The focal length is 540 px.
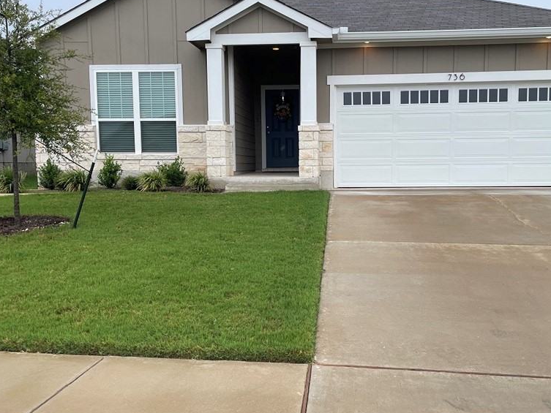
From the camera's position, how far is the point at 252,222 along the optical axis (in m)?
8.17

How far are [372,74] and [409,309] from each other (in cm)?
843

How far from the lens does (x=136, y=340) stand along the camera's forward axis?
416 centimetres

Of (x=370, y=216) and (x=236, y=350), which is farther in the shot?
(x=370, y=216)

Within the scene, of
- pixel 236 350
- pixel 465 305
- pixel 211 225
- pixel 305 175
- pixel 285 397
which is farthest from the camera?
pixel 305 175

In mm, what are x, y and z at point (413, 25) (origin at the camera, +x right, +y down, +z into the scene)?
(3107, -4072, 12185)

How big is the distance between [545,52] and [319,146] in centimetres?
548

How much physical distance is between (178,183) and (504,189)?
292 inches

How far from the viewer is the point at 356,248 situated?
699 centimetres

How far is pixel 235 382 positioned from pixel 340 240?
4073 millimetres

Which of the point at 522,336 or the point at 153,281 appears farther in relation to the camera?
the point at 153,281

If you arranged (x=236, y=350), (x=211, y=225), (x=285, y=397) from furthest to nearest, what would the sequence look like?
(x=211, y=225) → (x=236, y=350) → (x=285, y=397)

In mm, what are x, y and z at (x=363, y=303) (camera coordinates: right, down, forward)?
(839, 929, 5098)

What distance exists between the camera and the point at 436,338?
429cm

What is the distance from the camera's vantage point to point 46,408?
326 centimetres

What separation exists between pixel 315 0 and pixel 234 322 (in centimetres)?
1243

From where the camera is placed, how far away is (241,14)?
1173 cm

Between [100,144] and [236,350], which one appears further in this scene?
[100,144]

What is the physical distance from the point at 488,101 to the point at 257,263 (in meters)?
8.57

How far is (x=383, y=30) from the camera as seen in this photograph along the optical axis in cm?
1198

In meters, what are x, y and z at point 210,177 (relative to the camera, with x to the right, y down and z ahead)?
(-1.45, -0.65, 12.24)

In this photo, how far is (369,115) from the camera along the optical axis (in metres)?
12.5

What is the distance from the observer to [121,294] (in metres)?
5.14
